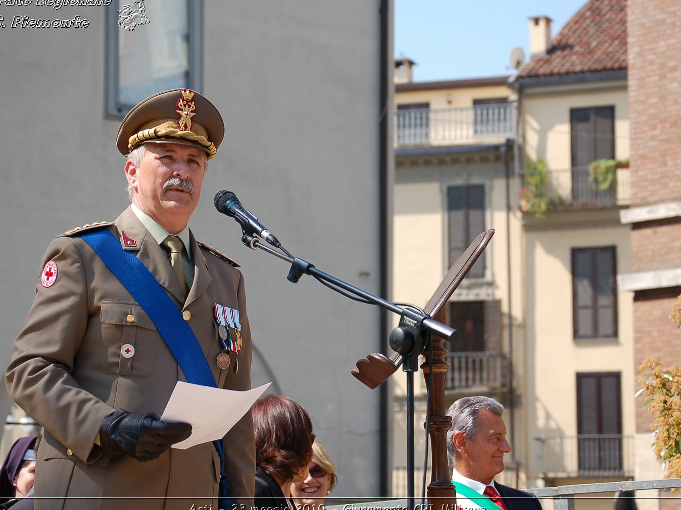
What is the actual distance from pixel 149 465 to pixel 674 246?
981 inches

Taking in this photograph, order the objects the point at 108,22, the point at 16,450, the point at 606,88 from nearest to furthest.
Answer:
1. the point at 16,450
2. the point at 108,22
3. the point at 606,88

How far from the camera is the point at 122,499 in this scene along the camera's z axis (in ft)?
21.5

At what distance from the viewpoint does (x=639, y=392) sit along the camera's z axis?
16.7 meters

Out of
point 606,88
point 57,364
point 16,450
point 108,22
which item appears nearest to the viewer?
point 57,364

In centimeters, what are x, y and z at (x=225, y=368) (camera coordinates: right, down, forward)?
(-38, 38, 719)

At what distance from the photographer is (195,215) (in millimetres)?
23263

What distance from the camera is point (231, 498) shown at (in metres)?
7.14

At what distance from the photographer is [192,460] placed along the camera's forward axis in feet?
22.5

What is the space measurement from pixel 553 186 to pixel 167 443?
60840 mm

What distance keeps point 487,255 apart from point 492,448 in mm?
56641

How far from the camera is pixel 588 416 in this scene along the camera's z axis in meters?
63.6

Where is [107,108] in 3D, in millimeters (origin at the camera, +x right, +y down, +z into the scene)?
(-2375, -1493, 22027)

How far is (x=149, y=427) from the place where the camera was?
20.0ft

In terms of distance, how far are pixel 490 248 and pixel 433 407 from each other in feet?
200

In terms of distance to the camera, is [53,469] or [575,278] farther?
[575,278]

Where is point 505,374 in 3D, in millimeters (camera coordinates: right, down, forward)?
(5045, 3651, 65946)

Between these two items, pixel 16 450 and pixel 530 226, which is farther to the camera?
pixel 530 226

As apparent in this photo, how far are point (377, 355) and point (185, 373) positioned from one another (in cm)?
64

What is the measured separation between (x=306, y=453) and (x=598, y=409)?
5488 centimetres

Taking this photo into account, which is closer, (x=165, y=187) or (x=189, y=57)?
(x=165, y=187)

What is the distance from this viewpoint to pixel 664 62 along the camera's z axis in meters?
31.8

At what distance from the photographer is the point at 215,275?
25.0 ft
